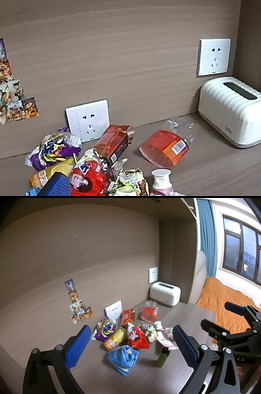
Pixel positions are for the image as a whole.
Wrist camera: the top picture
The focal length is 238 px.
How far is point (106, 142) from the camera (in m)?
0.42
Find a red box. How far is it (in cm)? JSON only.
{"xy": [112, 143], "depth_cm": 42.2}
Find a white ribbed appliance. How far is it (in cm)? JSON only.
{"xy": [236, 112], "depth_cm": 45.0}
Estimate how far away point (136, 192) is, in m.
0.32
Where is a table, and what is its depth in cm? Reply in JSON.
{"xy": [244, 164], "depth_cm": 43.2}
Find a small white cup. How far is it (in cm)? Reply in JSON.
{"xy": [161, 180], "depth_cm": 35.5}
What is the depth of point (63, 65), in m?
0.39
